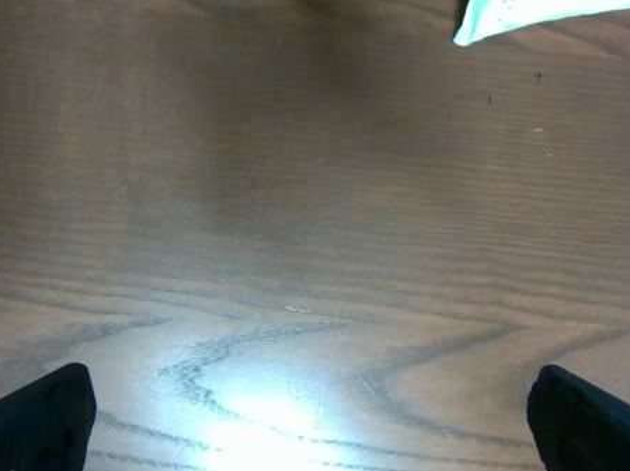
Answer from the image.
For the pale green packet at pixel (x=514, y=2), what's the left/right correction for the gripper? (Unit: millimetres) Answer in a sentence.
Lining my fingers up with the pale green packet at pixel (x=514, y=2) takes a sideways move of 131 millimetres right.
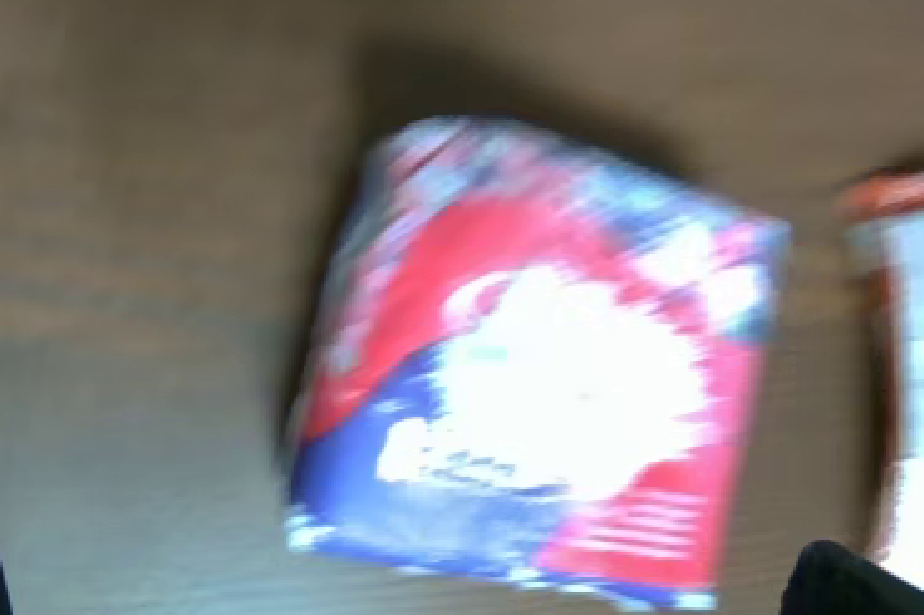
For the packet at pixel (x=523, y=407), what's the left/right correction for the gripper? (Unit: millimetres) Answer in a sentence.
Lining my fingers up with the packet at pixel (x=523, y=407) takes a sideways move of 35 millimetres right.
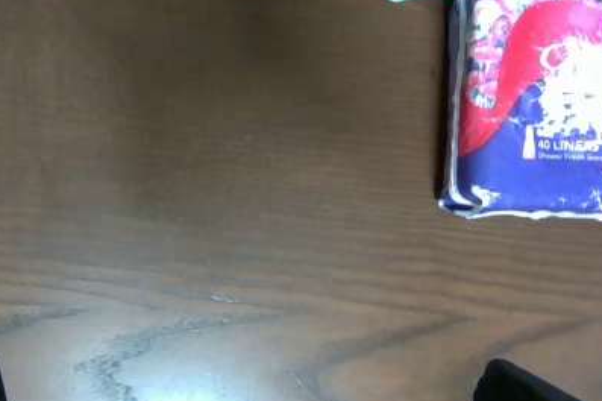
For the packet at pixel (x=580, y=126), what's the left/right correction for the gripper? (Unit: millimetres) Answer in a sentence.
Lining my fingers up with the packet at pixel (x=580, y=126) takes a sideways move of 166 millimetres right.
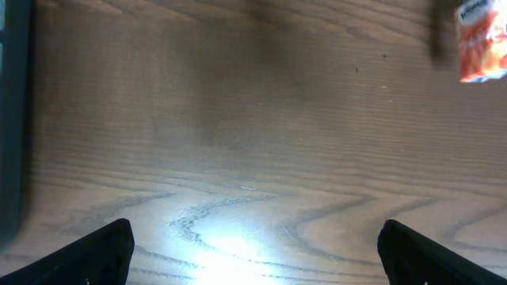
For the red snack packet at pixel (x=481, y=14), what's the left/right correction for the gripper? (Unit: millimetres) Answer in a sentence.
Lining my fingers up with the red snack packet at pixel (x=481, y=14) takes a sideways move of 206 millimetres right.
